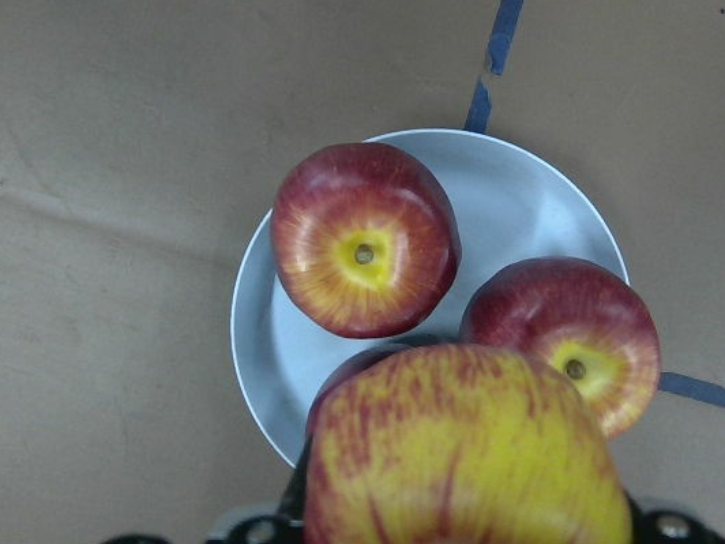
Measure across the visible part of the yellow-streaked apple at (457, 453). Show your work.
Physical size ≈ 5.6 cm
Endpoints: (310, 453), (608, 453)
Size in pixels = 608 - 310 = 298 px
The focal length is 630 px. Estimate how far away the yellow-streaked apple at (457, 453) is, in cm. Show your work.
Distance = focal length × physical size / size in pixels = 630 × 5.6 / 298 = 11.8 cm
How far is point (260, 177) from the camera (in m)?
0.30
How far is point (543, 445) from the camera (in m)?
0.11
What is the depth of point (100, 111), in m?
0.30
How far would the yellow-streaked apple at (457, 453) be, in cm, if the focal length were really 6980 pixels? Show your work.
Distance = focal length × physical size / size in pixels = 6980 × 5.6 / 298 = 131.2 cm
